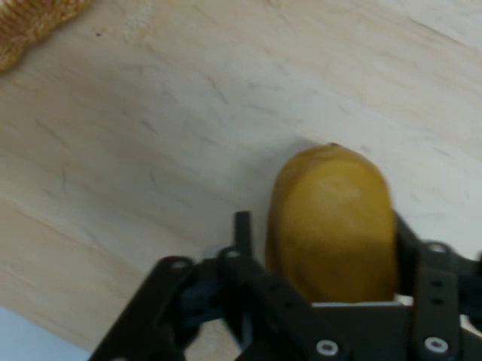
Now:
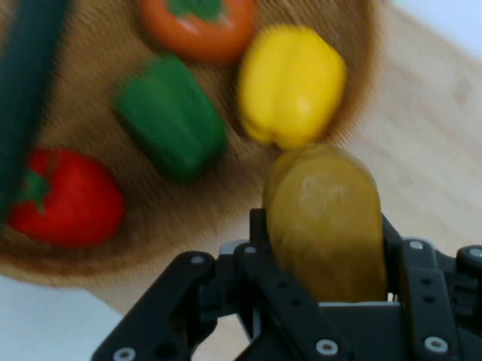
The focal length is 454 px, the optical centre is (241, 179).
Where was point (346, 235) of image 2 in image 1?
moved
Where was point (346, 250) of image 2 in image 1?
moved
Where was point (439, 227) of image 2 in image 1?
[419, 30]
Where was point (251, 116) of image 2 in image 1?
out of view
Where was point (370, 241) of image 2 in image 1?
moved
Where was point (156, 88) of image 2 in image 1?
out of view
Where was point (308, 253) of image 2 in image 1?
moved
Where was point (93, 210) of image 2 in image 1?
out of view
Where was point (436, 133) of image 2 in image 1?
out of view
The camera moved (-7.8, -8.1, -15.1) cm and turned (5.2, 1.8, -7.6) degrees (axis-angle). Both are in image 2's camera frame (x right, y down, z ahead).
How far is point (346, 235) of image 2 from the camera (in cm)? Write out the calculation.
Match in image 1: it moved, so can't triangulate
Estimated depth ≈ 15.7 cm
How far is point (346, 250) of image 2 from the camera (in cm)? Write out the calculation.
Match in image 1: it moved, so can't triangulate
Estimated depth ≈ 15.5 cm
